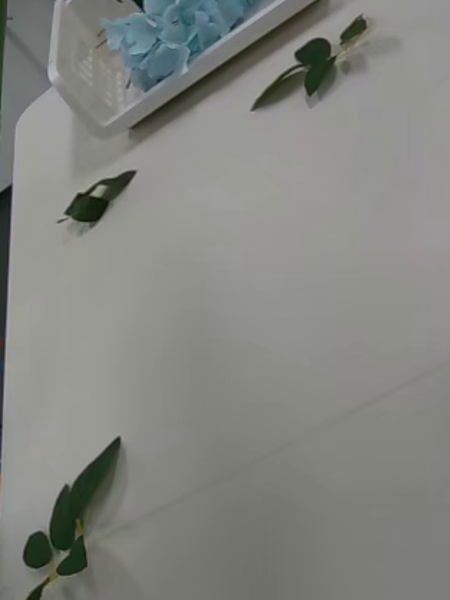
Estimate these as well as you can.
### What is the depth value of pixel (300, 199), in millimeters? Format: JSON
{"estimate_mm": 530}

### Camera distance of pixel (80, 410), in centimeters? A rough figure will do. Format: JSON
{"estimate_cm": 53}

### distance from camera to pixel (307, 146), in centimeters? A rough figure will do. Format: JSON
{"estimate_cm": 57}

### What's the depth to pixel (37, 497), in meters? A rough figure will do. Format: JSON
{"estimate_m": 0.50}

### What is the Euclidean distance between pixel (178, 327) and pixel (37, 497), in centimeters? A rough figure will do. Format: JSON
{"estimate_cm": 20}

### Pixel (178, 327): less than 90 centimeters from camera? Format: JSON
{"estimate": true}

